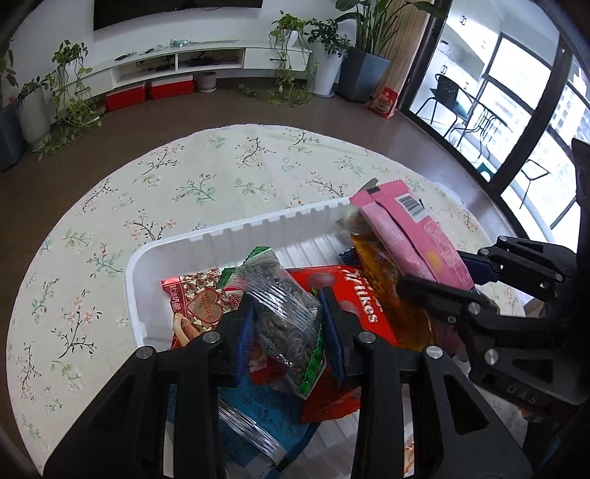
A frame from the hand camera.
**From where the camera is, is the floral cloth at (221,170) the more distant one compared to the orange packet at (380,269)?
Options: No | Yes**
Yes

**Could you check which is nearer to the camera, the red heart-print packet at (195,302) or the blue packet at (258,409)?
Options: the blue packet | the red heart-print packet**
the blue packet

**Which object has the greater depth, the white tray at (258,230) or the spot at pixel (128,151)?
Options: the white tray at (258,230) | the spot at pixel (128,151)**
the spot at pixel (128,151)

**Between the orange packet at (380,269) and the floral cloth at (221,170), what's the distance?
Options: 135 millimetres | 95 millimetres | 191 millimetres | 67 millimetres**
191 millimetres

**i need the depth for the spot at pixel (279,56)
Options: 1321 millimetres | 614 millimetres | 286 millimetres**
1321 millimetres

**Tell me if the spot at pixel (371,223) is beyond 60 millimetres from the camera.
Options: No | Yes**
Yes

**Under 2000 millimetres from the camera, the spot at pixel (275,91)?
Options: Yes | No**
Yes

